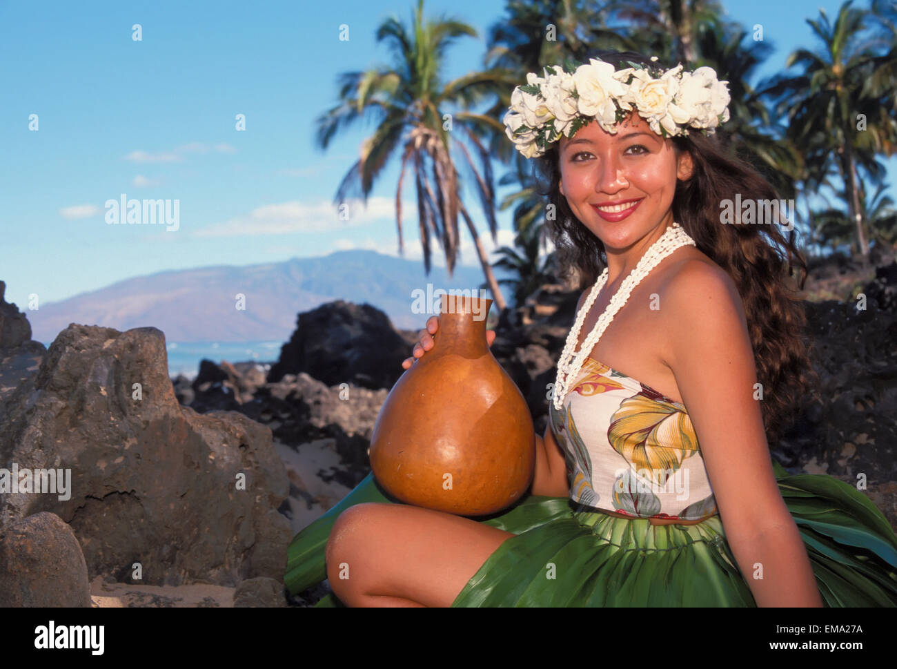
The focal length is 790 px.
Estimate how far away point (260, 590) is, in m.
3.12
